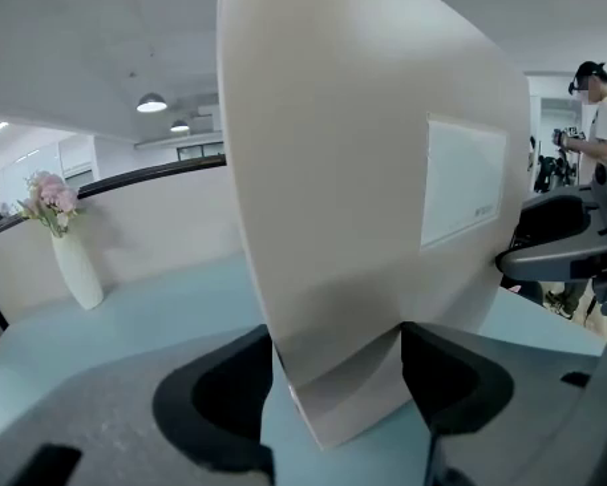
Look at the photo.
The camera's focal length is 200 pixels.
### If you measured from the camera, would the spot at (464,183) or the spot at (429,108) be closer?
That's the spot at (429,108).

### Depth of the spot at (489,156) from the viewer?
The depth is 75 mm.

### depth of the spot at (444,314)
Approximately 100 mm.

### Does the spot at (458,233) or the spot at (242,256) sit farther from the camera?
The more distant is the spot at (242,256).

